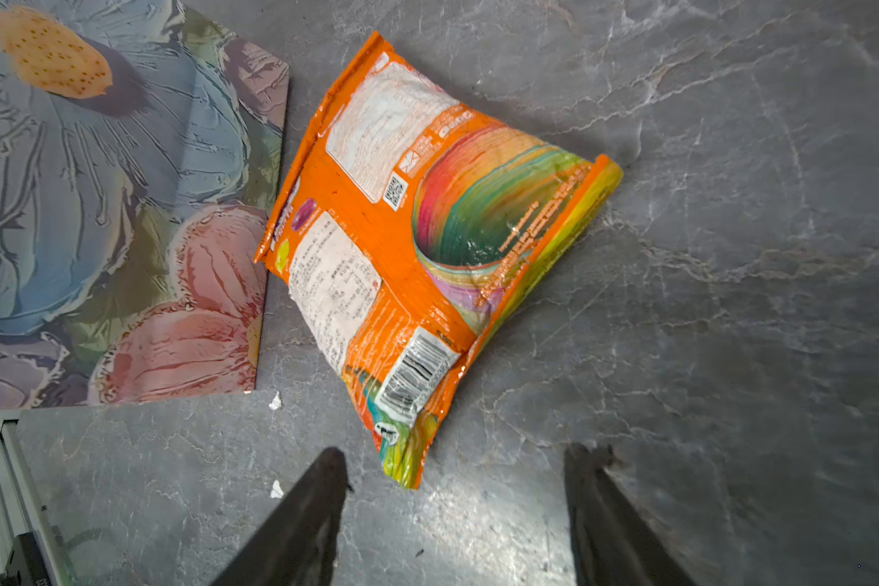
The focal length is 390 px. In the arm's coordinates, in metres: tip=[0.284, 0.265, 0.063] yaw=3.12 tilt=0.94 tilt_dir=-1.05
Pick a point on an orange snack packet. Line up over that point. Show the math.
Orange snack packet: pixel (430, 210)
Going straight down, the gripper lands at: (532, 442)
Offset right in the image ≈ -0.020 m
Offset up in the image ≈ 0.076 m
Image right, in the arm's axes = (cos(yaw), sin(yaw)) = (cos(3.12), sin(3.12)) = (-1.000, 0.022)
Image up, in the arm's axes = (-sin(yaw), cos(yaw)) = (-0.022, -1.000)
Move = offset right × image right + offset up × image up = -0.020 × (-1.000, 0.022) + 0.076 × (-0.022, -1.000) = (0.018, -0.076) m
Target = tip + move = (0.284, 0.265) + (0.018, -0.076) = (0.302, 0.189) m
Length of the move = √(0.018² + (-0.076)²) = 0.078 m
Already lined up (within 0.02 m)? 0.078 ≥ 0.02, so no
